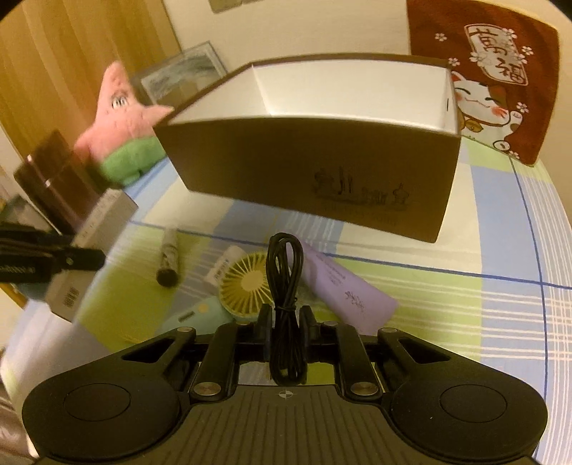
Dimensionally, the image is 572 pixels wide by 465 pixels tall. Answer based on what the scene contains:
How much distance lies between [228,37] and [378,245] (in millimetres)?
614

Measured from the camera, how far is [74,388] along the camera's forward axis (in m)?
0.044

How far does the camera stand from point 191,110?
1.105 feet

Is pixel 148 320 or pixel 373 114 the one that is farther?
pixel 373 114

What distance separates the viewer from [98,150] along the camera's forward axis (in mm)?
371

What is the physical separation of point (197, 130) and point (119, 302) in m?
0.223

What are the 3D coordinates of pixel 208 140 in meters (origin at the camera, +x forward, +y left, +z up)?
(0.263, 0.082, 0.115)

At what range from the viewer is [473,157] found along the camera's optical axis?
291mm

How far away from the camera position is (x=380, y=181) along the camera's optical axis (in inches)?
8.15

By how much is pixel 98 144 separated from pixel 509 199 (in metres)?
0.631

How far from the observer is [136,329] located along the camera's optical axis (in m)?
0.251

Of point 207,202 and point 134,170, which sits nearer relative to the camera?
point 207,202

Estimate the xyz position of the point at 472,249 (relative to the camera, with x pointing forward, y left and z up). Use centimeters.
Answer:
(21.6, -18.3, -0.2)

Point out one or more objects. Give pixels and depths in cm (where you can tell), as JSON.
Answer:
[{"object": "yellow mini fan", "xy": [246, 286], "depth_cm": 21.6}, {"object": "bundled black cable", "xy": [284, 271]}, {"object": "carton", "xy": [92, 243], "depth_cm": 18.6}, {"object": "dark marker", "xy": [167, 260], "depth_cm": 27.3}, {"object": "purple tube", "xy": [343, 286], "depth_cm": 21.3}]

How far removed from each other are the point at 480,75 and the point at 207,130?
36.4 cm

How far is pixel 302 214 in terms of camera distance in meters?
0.295

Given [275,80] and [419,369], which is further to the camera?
[275,80]

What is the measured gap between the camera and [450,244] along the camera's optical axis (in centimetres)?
22.7
